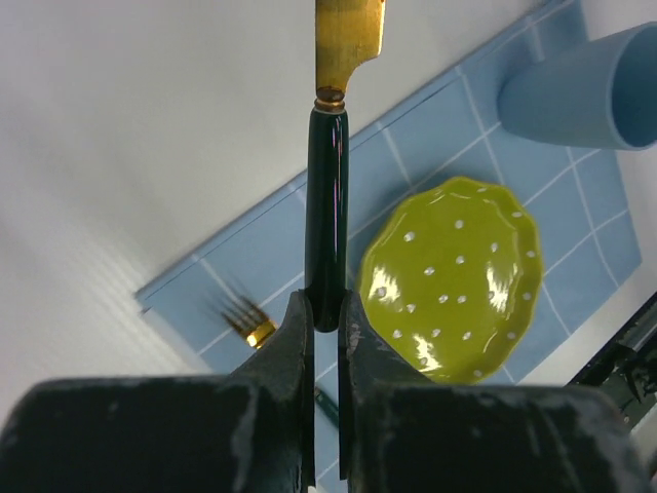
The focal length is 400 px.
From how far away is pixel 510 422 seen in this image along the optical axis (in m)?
0.031

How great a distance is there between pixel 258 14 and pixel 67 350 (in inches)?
9.68

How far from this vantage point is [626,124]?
295mm

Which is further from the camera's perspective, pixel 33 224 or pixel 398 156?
pixel 398 156

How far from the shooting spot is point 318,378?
0.328 m

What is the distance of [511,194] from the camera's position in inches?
13.25

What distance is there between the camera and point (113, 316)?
0.845ft

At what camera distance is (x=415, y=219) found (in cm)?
32.2

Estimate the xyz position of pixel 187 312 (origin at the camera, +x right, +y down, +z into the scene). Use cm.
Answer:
(-10.2, 4.6, 27.5)

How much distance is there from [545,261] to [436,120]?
195 mm

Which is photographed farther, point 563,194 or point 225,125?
point 563,194

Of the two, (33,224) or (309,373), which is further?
(33,224)

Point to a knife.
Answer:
(330,195)

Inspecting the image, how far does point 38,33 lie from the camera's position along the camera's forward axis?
0.701 ft

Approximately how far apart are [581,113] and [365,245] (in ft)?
0.575

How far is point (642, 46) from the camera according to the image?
27.2 centimetres

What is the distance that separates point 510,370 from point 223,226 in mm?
324

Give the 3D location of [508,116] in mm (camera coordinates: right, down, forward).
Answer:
(146, -108, 334)
